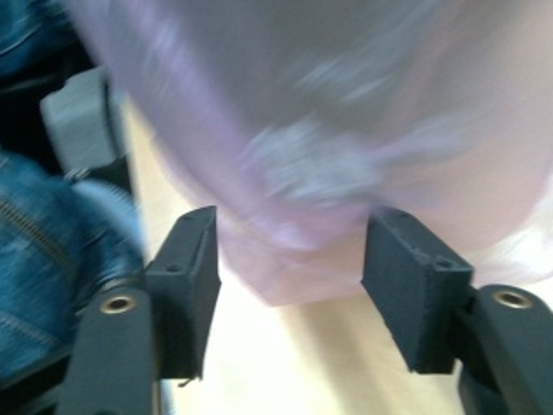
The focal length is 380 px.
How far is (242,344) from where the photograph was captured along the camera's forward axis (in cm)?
20.3

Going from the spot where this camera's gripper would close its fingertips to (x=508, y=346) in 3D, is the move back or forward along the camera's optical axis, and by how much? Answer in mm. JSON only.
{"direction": "back", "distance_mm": 55}

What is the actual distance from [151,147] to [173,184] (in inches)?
2.01

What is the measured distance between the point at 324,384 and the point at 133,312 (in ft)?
0.48

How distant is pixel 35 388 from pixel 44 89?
1.466 feet

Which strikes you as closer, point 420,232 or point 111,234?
point 420,232

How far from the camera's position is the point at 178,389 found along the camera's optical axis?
194 mm

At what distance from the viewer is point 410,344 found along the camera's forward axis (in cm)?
7.9

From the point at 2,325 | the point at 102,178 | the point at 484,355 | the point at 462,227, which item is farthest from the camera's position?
the point at 102,178

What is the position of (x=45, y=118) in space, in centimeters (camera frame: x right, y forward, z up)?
(-28.8, 45.6, 11.1)

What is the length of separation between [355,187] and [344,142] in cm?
1.3

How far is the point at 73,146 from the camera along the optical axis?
139.1 cm

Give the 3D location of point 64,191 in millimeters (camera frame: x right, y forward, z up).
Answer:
(-194, 336, 15)

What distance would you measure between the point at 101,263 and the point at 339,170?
9.27 inches

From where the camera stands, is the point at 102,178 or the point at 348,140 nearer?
the point at 348,140

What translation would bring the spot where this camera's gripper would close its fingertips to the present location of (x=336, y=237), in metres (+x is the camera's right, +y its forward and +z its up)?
(0.016, 0.017, -0.004)

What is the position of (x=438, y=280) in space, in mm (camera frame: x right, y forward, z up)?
(30, 71, -14)

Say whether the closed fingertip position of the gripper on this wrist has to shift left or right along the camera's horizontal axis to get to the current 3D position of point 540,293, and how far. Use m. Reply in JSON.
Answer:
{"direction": "right", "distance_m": 0.127}

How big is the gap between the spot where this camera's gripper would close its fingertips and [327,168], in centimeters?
2.1

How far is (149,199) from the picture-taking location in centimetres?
27.7

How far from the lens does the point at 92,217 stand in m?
0.32

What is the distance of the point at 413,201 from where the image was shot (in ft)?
0.39

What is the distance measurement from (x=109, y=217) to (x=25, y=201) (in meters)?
0.12

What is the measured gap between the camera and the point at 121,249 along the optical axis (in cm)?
30.0

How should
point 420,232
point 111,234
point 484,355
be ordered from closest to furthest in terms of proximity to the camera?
point 484,355
point 420,232
point 111,234

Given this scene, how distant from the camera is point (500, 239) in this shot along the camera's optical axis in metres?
0.17

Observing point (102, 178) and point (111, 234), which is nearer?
point (111, 234)
